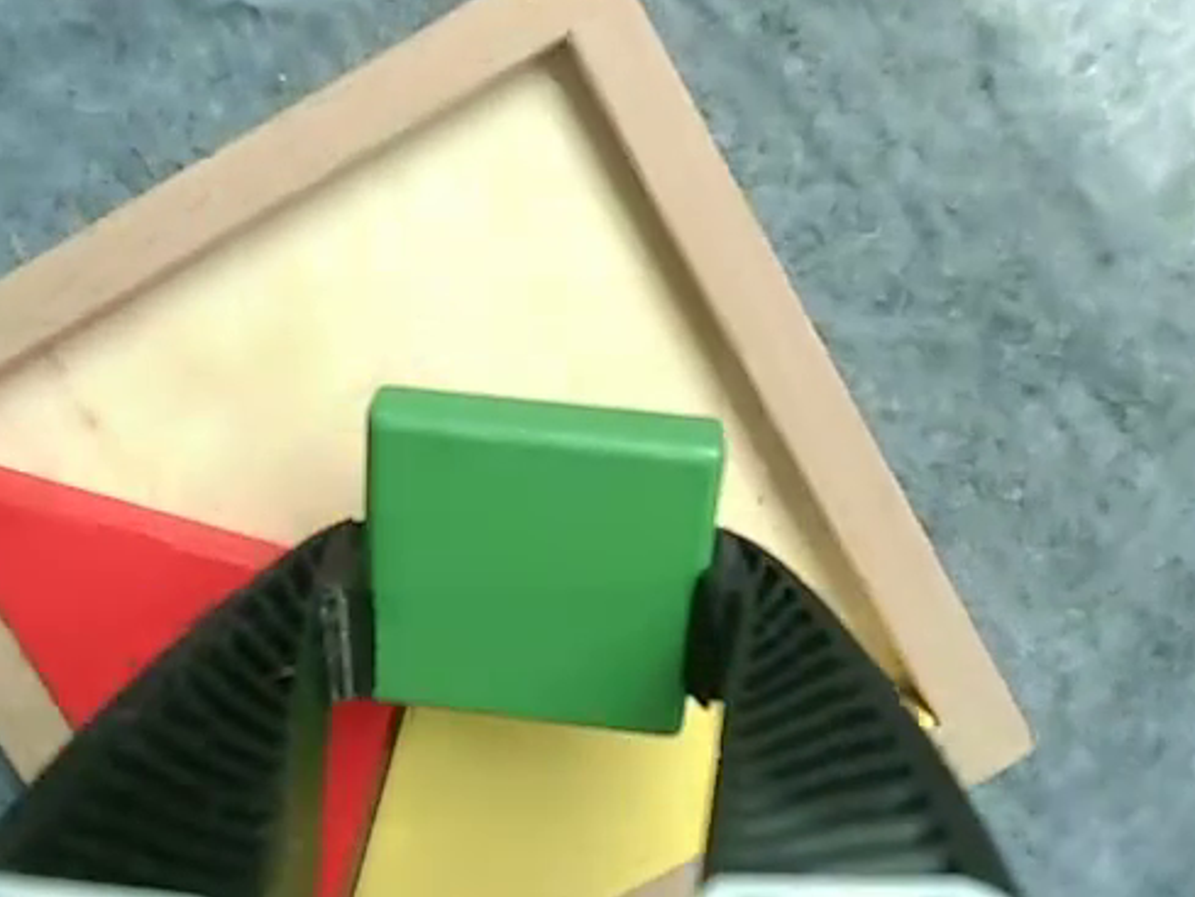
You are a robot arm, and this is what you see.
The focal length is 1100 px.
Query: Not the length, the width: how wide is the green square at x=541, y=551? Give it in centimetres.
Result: 3.4 cm
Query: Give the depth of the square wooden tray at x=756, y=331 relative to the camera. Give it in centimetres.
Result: 14.1 cm
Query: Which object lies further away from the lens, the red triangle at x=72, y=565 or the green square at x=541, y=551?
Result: the red triangle
